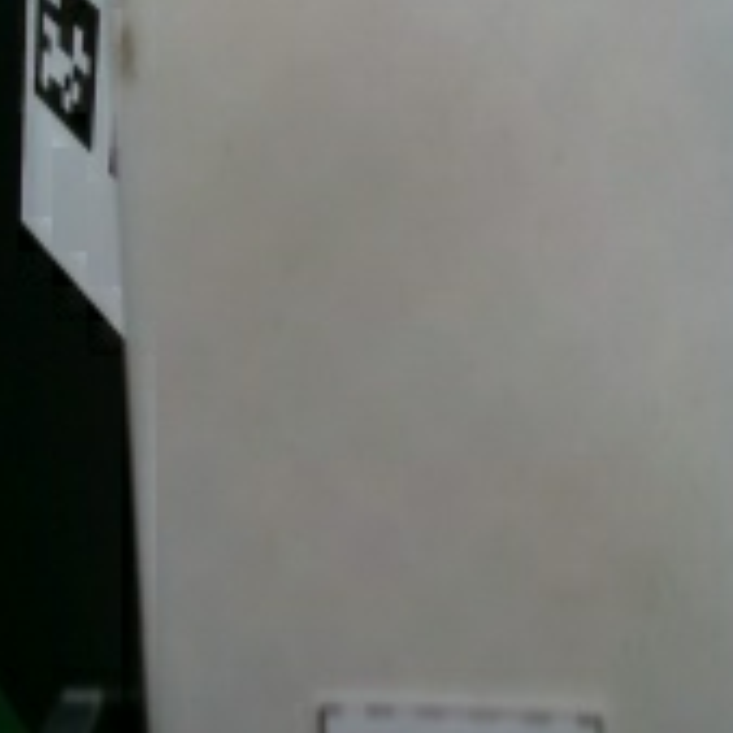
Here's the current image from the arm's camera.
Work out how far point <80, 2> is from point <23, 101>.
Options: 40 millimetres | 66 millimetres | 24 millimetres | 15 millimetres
66 millimetres
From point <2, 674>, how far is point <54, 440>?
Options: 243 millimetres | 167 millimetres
167 millimetres
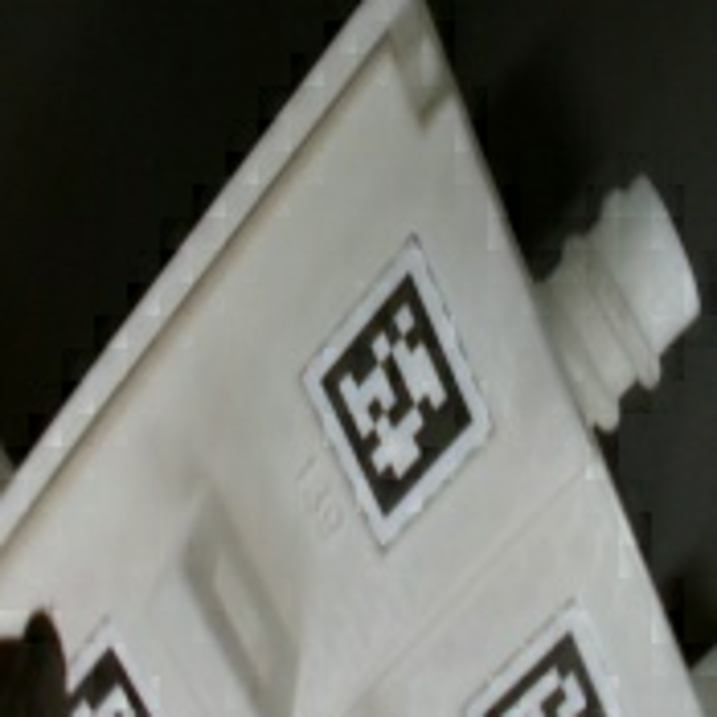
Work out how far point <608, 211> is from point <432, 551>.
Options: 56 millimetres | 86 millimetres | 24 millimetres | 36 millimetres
56 millimetres
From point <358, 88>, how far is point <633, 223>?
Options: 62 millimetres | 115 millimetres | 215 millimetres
62 millimetres
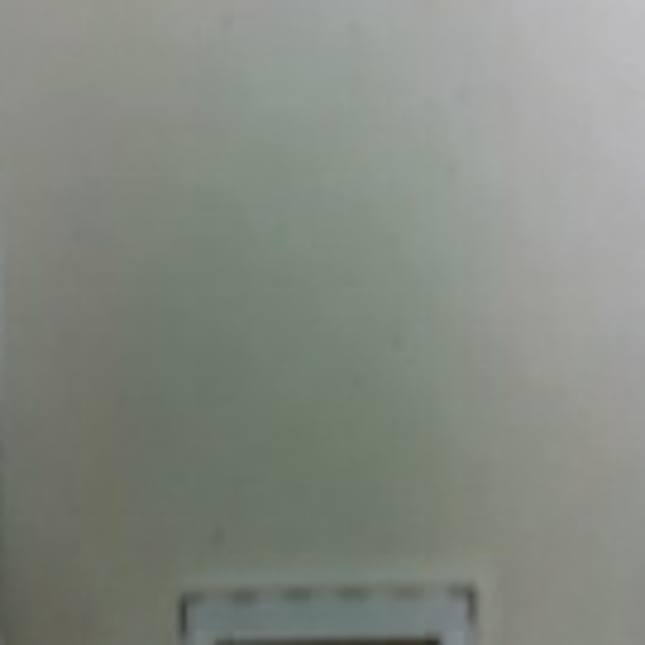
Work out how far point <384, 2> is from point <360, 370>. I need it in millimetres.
19 millimetres.
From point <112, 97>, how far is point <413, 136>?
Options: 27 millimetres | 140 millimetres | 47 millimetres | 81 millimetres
27 millimetres
